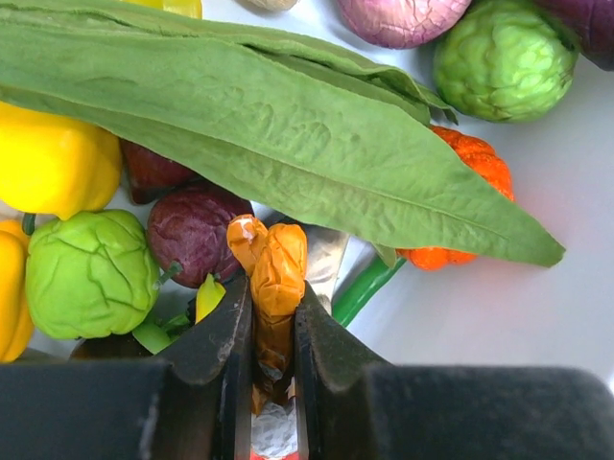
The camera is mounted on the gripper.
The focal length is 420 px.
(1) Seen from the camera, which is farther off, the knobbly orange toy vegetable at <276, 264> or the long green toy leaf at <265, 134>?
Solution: the long green toy leaf
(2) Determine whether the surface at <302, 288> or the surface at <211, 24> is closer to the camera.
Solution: the surface at <302, 288>
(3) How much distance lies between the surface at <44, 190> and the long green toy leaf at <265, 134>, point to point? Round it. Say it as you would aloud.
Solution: four inches
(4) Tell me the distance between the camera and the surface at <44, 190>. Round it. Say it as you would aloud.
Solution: seven inches
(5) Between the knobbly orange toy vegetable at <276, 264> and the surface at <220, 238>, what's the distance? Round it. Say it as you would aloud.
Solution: four inches
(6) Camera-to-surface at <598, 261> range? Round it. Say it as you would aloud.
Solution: seven inches
